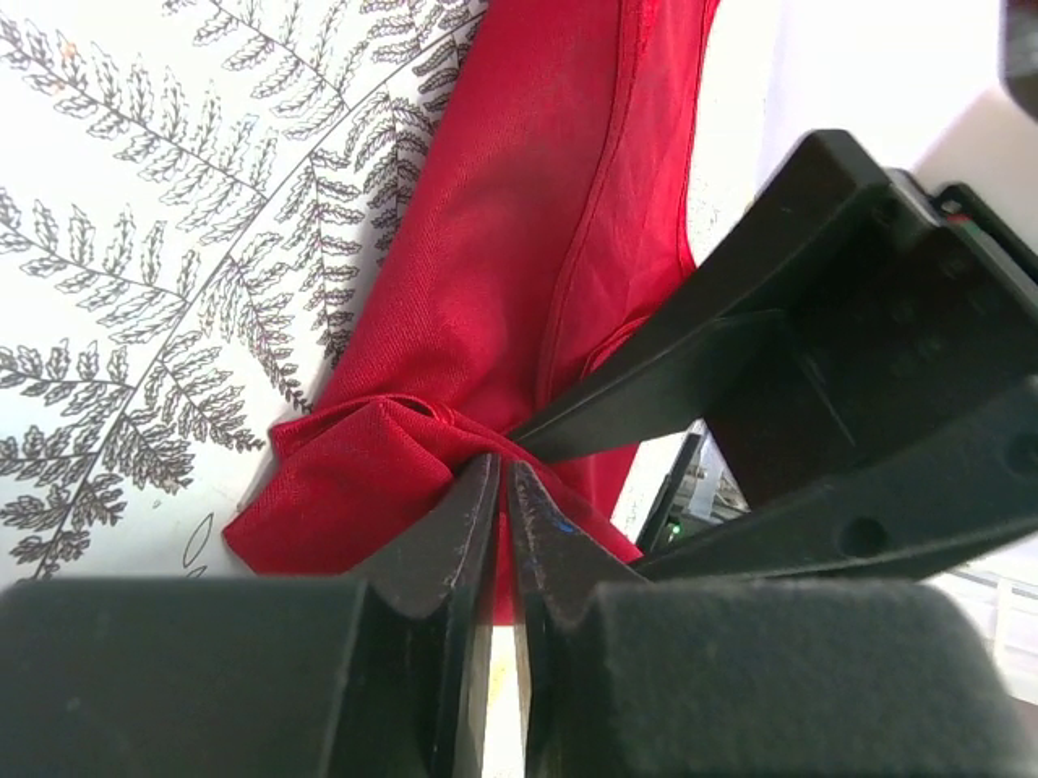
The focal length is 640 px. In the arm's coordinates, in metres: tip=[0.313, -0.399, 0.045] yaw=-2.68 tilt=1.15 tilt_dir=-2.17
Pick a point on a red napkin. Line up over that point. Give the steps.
Red napkin: pixel (542, 242)
Where the gripper would land: (500, 471)
Error right in the picture ~ 0.035 m
Error up in the picture ~ 0.047 m
Picture right, in the arm's axes = (cos(yaw), sin(yaw)) = (cos(-2.68), sin(-2.68)) = (-0.895, -0.445)
Picture up, in the arm's axes = (-sin(yaw), cos(yaw)) = (0.445, -0.895)
Move = error right * picture right + error up * picture up = 0.035 * (-0.895, -0.445) + 0.047 * (0.445, -0.895) = (-0.010, -0.058) m
Target = tip + move = (0.313, -0.399) + (-0.010, -0.058) = (0.303, -0.457) m
Length of the move = sqrt((-0.010)**2 + (-0.058)**2) = 0.059 m
Lined up before moving (within 0.02 m)? 0.059 >= 0.02, so no
